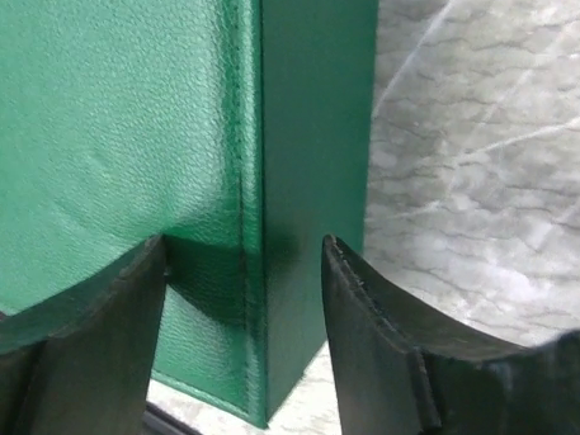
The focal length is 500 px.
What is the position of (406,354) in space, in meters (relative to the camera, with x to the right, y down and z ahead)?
(0.015, 0.018, 0.068)

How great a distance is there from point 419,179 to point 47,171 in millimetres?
133

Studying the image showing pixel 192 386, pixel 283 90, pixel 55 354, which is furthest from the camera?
pixel 192 386

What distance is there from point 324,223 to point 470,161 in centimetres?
6.1

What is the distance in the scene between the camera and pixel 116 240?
0.497ft

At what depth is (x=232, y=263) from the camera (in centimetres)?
13.4

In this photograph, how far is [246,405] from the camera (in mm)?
152

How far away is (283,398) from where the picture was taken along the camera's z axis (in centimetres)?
16.0

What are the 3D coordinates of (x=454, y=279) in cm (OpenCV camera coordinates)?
(6.5, 2.4, 20.3)

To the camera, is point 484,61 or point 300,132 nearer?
point 300,132

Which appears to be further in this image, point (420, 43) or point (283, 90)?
point (420, 43)

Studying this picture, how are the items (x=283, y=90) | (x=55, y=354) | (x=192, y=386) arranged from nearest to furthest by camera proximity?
(x=55, y=354)
(x=283, y=90)
(x=192, y=386)

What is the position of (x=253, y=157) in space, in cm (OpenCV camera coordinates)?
(-0.9, -1.5, 12.1)

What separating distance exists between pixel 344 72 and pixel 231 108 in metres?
0.055

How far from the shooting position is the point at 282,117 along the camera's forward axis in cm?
12.7

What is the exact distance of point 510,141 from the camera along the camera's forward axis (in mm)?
175

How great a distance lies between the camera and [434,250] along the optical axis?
202mm

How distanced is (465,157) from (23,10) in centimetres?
15.4

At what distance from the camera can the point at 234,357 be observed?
146mm

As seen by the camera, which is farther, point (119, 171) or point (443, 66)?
point (443, 66)

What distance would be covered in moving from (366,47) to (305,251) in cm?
7.6

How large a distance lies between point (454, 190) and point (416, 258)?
33 mm

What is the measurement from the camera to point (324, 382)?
0.254 metres
